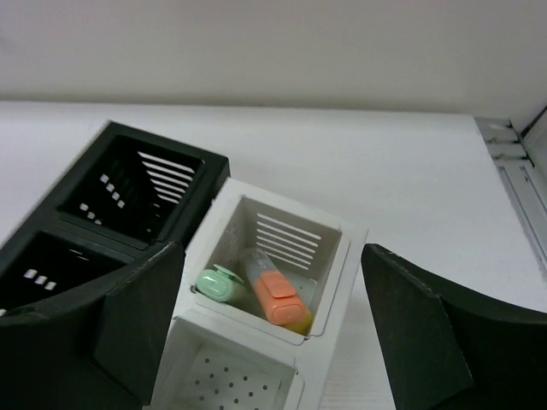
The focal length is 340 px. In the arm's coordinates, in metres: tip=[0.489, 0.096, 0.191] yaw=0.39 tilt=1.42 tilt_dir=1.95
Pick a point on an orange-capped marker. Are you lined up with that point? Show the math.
Orange-capped marker: pixel (278, 295)
Going straight down, the gripper lands at: (266, 292)
Gap right in the picture ~ 0.007 m
Gap up in the picture ~ -0.003 m
Picture right, in the arm's axes = (cos(yaw), sin(yaw)) = (cos(0.39), sin(0.39)) = (0.925, 0.380)
Picture up, in the arm's axes = (-sin(yaw), cos(yaw)) = (-0.380, 0.925)
Move = gap right * picture right + gap up * picture up = 0.007 * (0.925, 0.380) + (-0.003) * (-0.380, 0.925) = (0.008, 0.000) m
Goal = tip + move = (0.489, 0.096) + (0.008, 0.000) = (0.497, 0.096) m
Distance to move = sqrt(0.008**2 + 0.000**2) = 0.008 m
Lined up (within 0.02 m)? 0.008 < 0.02, so yes
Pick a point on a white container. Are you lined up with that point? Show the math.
White container: pixel (342, 248)
Going straight down, the gripper lands at: (266, 292)
Gap right in the picture ~ 0.049 m
Gap up in the picture ~ 0.030 m
Picture right, in the arm's axes = (cos(yaw), sin(yaw)) = (cos(0.39), sin(0.39)) = (0.925, 0.380)
Picture up, in the arm's axes = (-sin(yaw), cos(yaw)) = (-0.380, 0.925)
Move = gap right * picture right + gap up * picture up = 0.049 * (0.925, 0.380) + 0.030 * (-0.380, 0.925) = (0.034, 0.046) m
Goal = tip + move = (0.489, 0.096) + (0.034, 0.046) = (0.523, 0.142) m
Distance to move = sqrt(0.034**2 + 0.046**2) = 0.057 m
Lined up (within 0.02 m)? 0.057 >= 0.02, so no
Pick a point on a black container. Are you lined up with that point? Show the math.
Black container: pixel (129, 188)
Going straight down, the gripper lands at: (266, 292)
Gap right in the picture ~ -0.121 m
Gap up in the picture ~ 0.108 m
Picture right, in the arm's axes = (cos(yaw), sin(yaw)) = (cos(0.39), sin(0.39)) = (0.925, 0.380)
Picture up, in the arm's axes = (-sin(yaw), cos(yaw)) = (-0.380, 0.925)
Move = gap right * picture right + gap up * picture up = -0.121 * (0.925, 0.380) + 0.108 * (-0.380, 0.925) = (-0.153, 0.054) m
Goal = tip + move = (0.489, 0.096) + (-0.153, 0.054) = (0.336, 0.150) m
Distance to move = sqrt((-0.153)**2 + 0.054**2) = 0.162 m
Lined up (within 0.02 m)? 0.162 >= 0.02, so no
